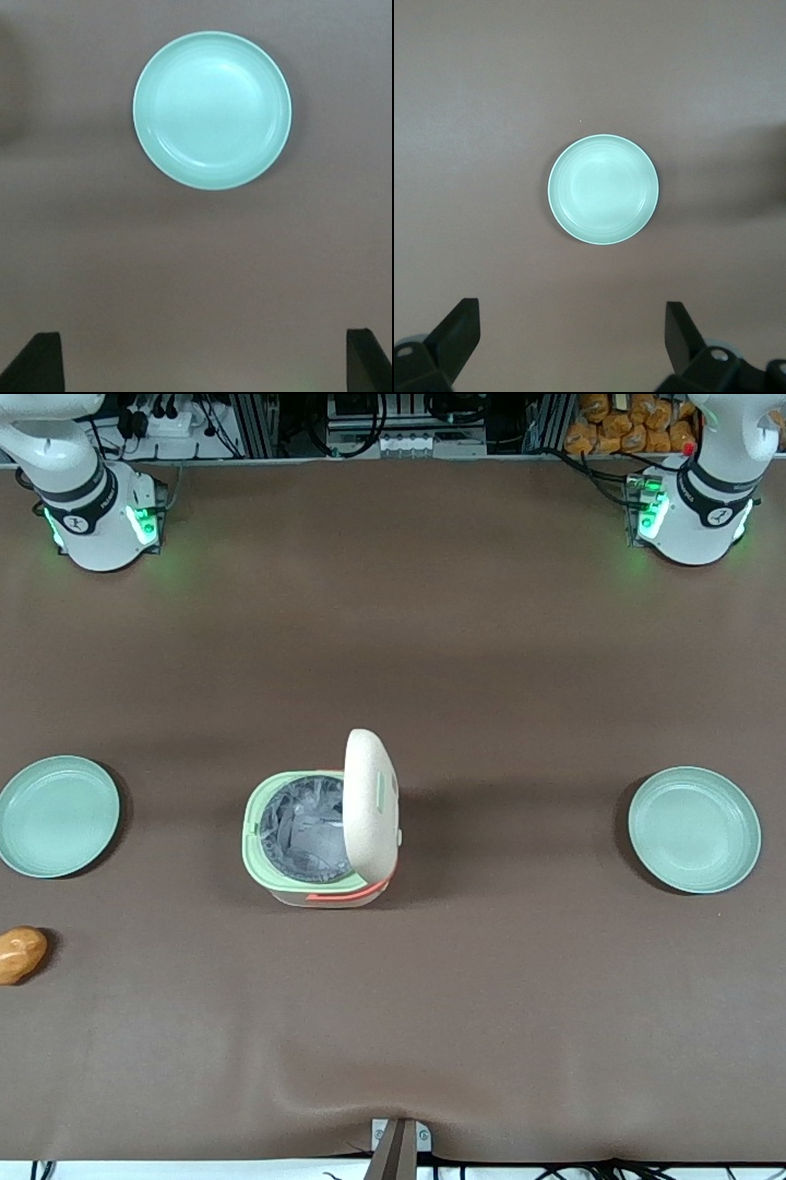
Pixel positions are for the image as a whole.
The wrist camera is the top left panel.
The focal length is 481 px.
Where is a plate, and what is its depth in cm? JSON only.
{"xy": [212, 109], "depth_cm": 61.1}
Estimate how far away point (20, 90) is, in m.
0.624
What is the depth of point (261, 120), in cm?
61.0
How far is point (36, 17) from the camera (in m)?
0.601
